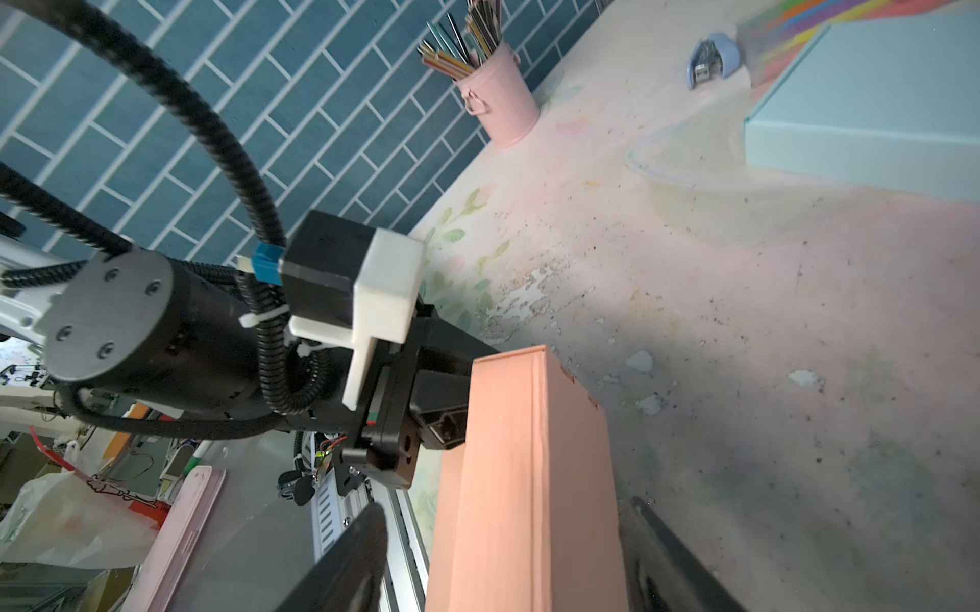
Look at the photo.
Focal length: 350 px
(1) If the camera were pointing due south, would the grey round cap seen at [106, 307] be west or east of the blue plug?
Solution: East
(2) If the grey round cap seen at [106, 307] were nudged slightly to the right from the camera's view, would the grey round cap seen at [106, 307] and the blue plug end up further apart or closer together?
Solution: Closer together
